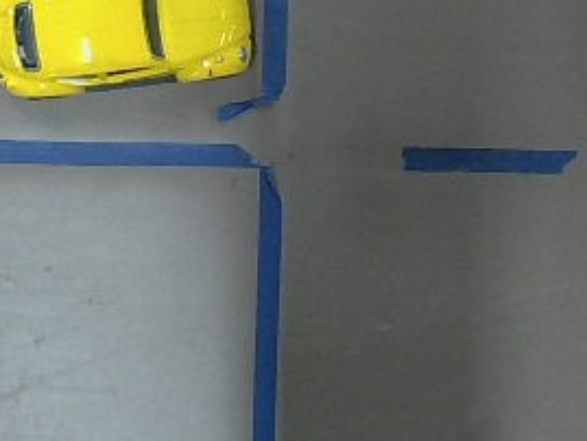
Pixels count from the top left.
* **pixel (352,404) depth value:** 17.8 inches
* **pixel (208,236) distance from pixel (310,142):** 2.4 inches
* **3D distance between pixel (352,404) and pixel (101,206):** 5.6 inches
* **spatial distance pixel (356,317) to pixel (42,186):** 5.9 inches
* **camera-to-pixel (42,186) distance:** 17.1 inches
